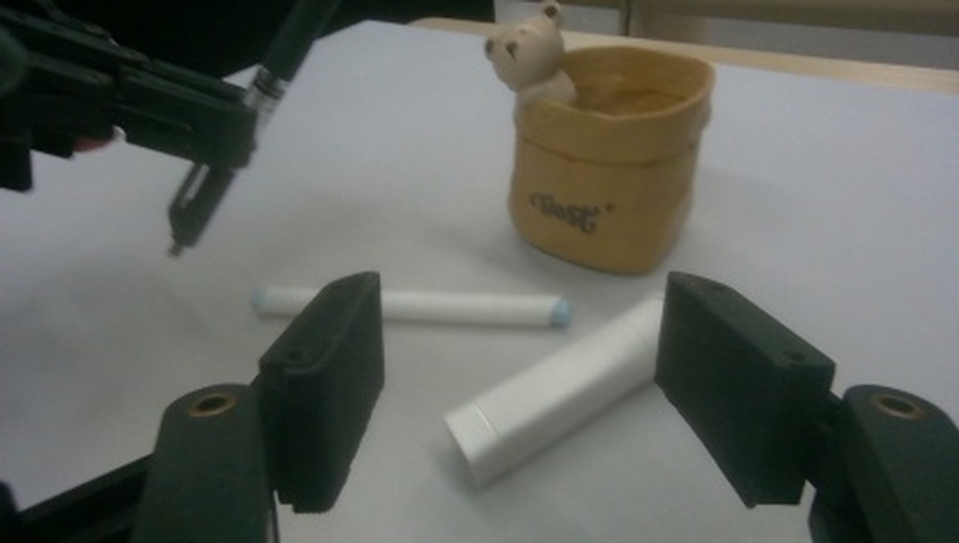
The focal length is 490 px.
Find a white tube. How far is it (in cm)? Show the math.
Pixel: (543, 401)
Edges: (549, 357), (585, 417)
Apparent span = √((585 − 549)² + (417 − 357)²) = 70 px
Physical span ≈ 2.3 cm
Depth = focal length × physical span / apparent span = 490 × 2.3 / 70 = 16.1 cm
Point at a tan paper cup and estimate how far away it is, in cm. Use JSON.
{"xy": [600, 191], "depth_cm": 19.2}
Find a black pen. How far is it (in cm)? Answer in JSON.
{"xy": [209, 179], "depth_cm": 18.5}
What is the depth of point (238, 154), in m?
0.173
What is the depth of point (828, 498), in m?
0.064
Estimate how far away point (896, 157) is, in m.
0.264
